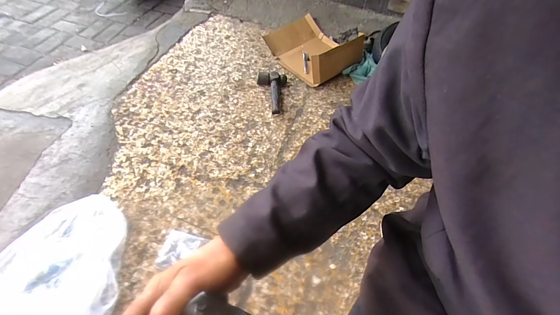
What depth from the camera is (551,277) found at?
0.151 m

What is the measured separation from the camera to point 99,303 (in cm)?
59.4

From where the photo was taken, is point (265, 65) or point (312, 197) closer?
point (312, 197)

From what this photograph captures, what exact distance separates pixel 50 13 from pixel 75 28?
0.262m

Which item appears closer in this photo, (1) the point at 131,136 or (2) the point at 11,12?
(1) the point at 131,136

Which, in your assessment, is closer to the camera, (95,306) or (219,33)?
(95,306)

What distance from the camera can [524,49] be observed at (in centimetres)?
12.3

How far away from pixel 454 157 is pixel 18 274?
0.879 m

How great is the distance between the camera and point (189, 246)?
701 mm

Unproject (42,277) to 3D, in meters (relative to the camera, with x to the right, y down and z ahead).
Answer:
(-0.546, 0.277, 0.633)

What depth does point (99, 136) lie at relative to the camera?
2.975 feet

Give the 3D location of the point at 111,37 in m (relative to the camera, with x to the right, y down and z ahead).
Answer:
(-0.947, -0.676, 1.546)

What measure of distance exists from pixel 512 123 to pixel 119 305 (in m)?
0.766

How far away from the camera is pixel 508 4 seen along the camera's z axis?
0.123 meters

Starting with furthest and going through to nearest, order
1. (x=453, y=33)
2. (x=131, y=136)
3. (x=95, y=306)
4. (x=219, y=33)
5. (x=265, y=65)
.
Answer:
(x=219, y=33) > (x=265, y=65) > (x=131, y=136) > (x=95, y=306) > (x=453, y=33)

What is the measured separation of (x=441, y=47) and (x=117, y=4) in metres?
2.182

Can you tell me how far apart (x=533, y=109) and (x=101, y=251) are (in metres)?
0.827

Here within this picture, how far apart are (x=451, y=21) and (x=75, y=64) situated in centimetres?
156.9

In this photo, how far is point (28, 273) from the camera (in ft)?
2.078

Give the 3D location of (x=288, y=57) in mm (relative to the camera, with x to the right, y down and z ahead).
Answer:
(39, -439, 1210)

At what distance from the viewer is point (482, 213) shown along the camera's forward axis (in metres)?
0.172

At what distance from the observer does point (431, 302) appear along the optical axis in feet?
1.074

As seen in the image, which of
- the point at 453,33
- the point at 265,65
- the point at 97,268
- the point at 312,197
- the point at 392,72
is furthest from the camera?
the point at 265,65
